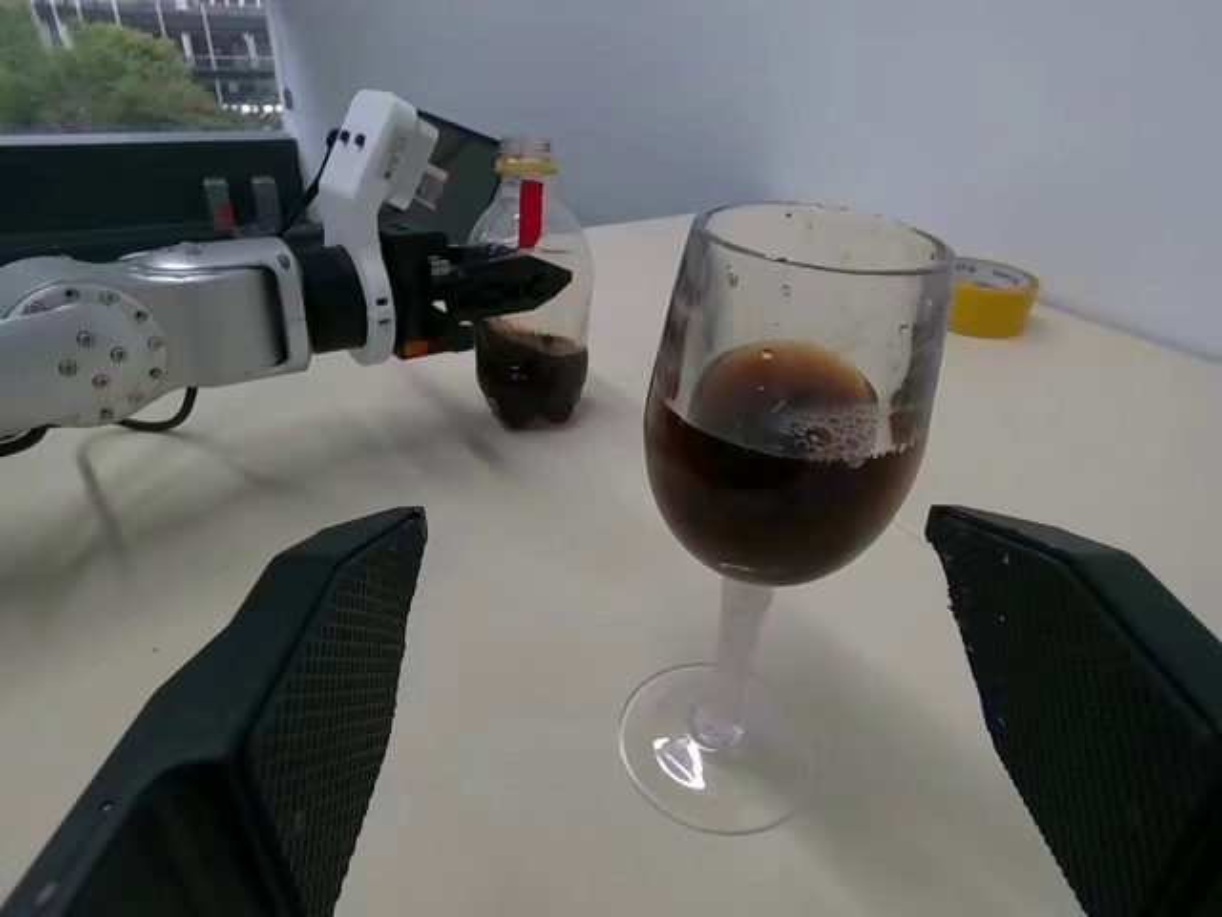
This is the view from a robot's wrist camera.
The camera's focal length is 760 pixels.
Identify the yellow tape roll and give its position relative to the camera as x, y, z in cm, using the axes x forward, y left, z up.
56.5, -29.8, 12.4

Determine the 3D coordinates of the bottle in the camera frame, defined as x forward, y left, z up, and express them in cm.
40.8, 3.7, 5.4

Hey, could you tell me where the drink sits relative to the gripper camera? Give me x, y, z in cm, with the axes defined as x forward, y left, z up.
17.8, -4.1, -0.6

